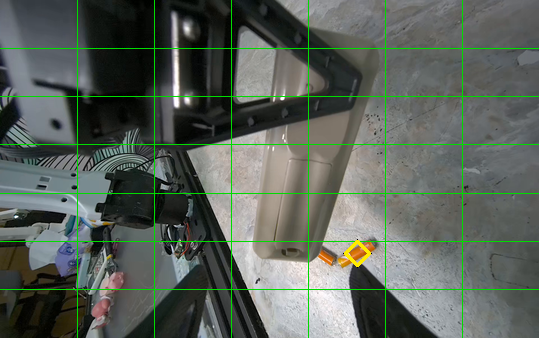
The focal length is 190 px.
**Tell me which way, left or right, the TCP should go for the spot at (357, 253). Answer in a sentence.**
The answer is right.

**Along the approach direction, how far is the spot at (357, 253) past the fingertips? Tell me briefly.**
About 8.1 cm.

